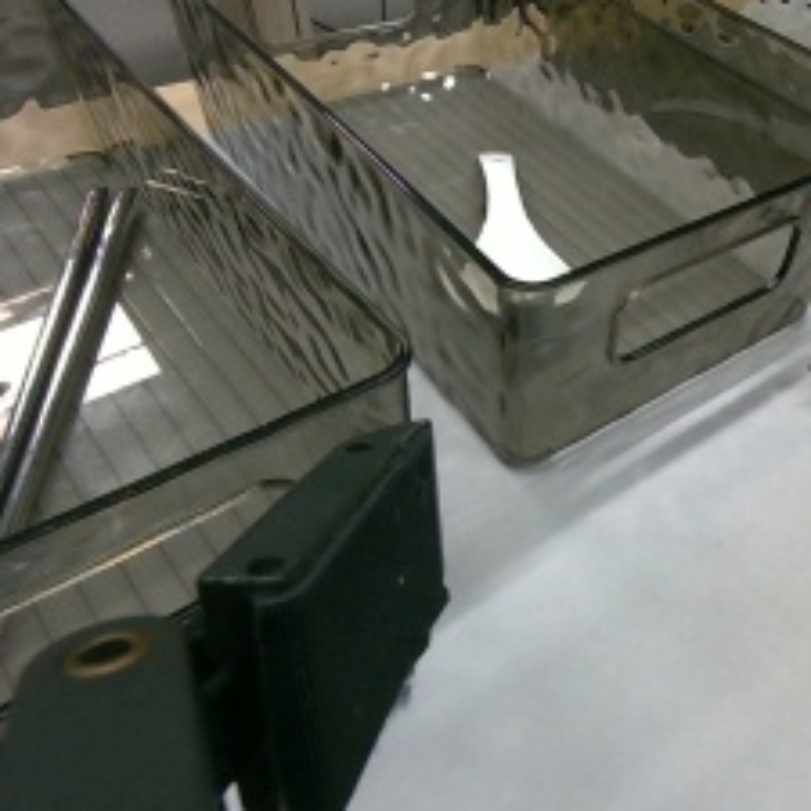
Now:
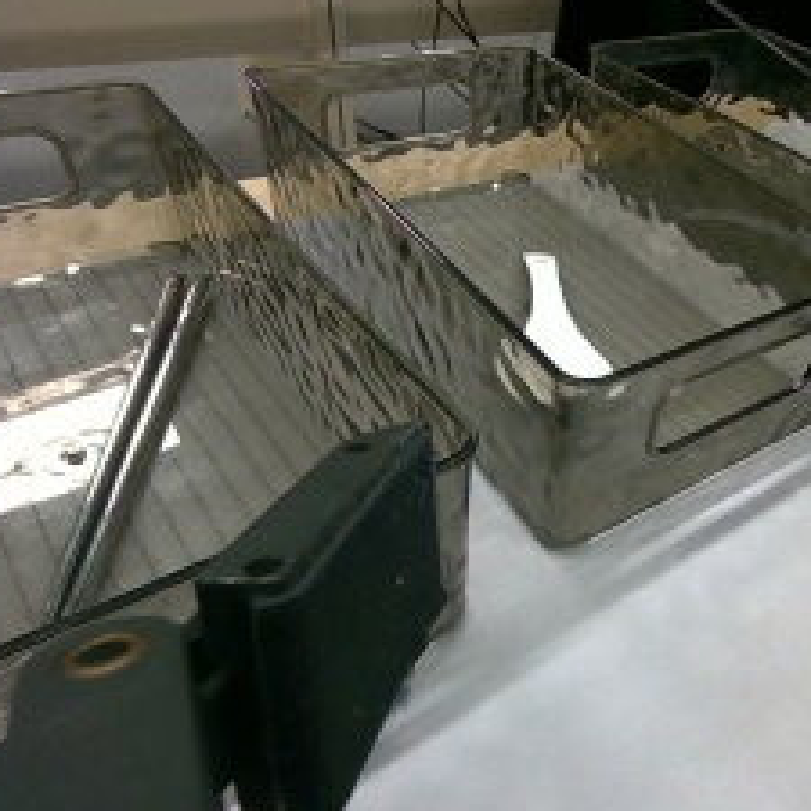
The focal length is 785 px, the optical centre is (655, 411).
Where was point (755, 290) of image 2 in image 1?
[726, 184]
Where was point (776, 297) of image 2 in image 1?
[748, 190]
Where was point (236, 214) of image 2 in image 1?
[148, 117]
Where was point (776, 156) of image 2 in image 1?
[748, 36]
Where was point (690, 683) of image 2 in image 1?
[660, 599]
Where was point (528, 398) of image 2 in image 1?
[474, 307]
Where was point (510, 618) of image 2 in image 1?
[471, 540]
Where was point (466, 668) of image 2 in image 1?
hidden
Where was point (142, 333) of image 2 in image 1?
[63, 252]
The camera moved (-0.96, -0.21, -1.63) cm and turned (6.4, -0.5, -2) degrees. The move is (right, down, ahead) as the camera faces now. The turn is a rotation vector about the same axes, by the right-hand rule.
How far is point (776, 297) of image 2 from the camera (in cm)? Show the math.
In image 1: (748, 190)
Lens distortion: small
With the camera's turn undone = (748, 190) rotated by (-6.4, 0.5, 2) degrees = (759, 285)
Disparity in x = 759 - 776 = -17 px
Pixels from centre = 759 - 655 = 104 px
Depth = (focal length * move right - pixels from centre * move ahead) / disparity = (785 * (-0.96) - 104 * (-1.63)) / (-17) = (-753.6 - (-169.52)) / (-17) = -584.08 / (-17) = 34.4 cm
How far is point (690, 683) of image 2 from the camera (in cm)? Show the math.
In image 1: (660, 599)
Lens distortion: small
With the camera's turn undone = (660, 599) rotated by (-6.4, 0.5, 2) degrees = (659, 695)
Disparity in x = 659 - 690 = -31 px
Pixels from centre = 659 - 655 = 4 px
Depth = (focal length * move right - pixels from centre * move ahead) / disparity = (785 * (-0.96) - 4 * (-1.63)) / (-31) = (-753.6 - (-6.52)) / (-31) = -747.08 / (-31) = 24.1 cm
